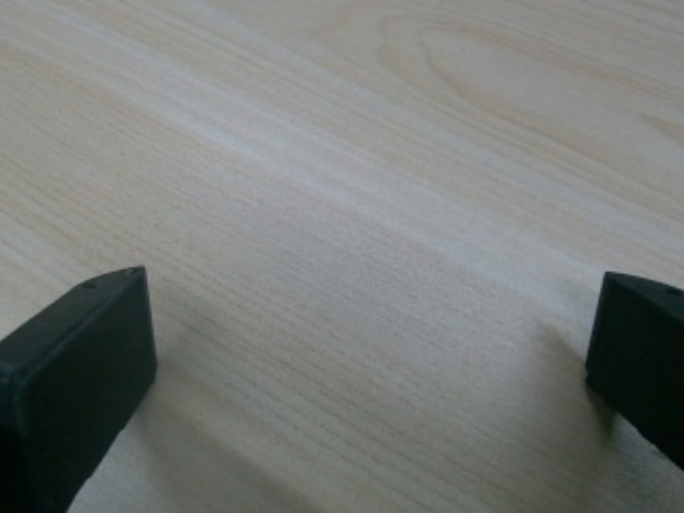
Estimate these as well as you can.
What depth does the camera see the spot at pixel (x=336, y=54) at?
A) 14.3 centimeters B) 2.2 centimeters C) 4.1 centimeters D) 7.6 centimeters
Answer: A
Give me the range from the camera to the spot at pixel (x=191, y=35).
A) 14.5 centimeters B) 28.1 centimeters C) 54.3 centimeters
Answer: A
the spot at pixel (x=667, y=473) or the spot at pixel (x=116, y=415) nearer to camera
A) the spot at pixel (x=116, y=415) B) the spot at pixel (x=667, y=473)
Answer: A
Depth reading at the spot at pixel (x=499, y=251)?
A) 11.3 centimeters B) 2.5 centimeters C) 5.3 centimeters
Answer: A
Check: the spot at pixel (x=283, y=370) nearer than 20 centimeters to camera?
A) No B) Yes
Answer: B
Could you estimate how far the spot at pixel (x=223, y=313) is from the camera?
A) 15.8 centimeters B) 6.8 centimeters C) 10.4 centimeters D) 24.1 centimeters
Answer: C
